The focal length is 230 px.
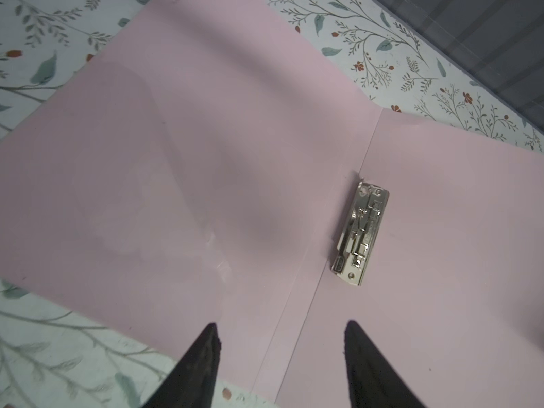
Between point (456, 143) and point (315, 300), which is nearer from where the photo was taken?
point (315, 300)

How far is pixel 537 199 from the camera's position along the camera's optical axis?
0.32 metres

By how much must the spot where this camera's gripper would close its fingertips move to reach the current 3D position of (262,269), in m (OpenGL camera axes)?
(-0.011, -0.002, -0.106)

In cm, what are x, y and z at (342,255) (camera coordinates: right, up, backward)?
(6.7, -4.6, -21.6)

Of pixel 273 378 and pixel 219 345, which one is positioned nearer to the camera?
pixel 219 345

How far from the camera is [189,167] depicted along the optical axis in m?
0.20

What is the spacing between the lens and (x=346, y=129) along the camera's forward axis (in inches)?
10.17

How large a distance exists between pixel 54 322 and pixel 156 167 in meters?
0.12

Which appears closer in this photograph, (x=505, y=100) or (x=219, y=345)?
(x=219, y=345)

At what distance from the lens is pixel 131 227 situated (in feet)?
0.60

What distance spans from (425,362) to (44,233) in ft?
1.09

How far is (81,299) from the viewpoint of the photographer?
16.5 cm

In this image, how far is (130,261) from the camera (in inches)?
6.98

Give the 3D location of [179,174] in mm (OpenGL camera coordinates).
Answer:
(-80, 24, -201)

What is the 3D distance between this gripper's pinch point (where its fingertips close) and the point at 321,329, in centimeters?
12.4

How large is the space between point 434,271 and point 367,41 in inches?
11.10

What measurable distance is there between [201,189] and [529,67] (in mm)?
517

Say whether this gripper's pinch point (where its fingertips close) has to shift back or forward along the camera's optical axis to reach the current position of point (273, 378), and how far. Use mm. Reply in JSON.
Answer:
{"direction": "forward", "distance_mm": 86}

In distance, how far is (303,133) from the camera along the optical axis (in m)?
0.24

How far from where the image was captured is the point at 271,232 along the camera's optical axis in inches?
8.23

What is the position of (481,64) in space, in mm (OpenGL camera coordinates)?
(348, 217, -365)

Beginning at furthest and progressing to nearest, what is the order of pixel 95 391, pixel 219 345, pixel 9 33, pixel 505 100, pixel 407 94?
pixel 505 100, pixel 407 94, pixel 9 33, pixel 95 391, pixel 219 345

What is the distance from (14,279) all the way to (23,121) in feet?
0.36

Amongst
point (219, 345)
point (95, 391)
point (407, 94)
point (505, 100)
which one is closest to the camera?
point (219, 345)

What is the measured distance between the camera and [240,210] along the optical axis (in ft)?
0.68

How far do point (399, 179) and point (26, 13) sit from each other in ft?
1.25

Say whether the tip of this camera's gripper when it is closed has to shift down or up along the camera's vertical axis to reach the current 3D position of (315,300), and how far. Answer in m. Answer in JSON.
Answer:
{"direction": "down", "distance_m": 0.030}
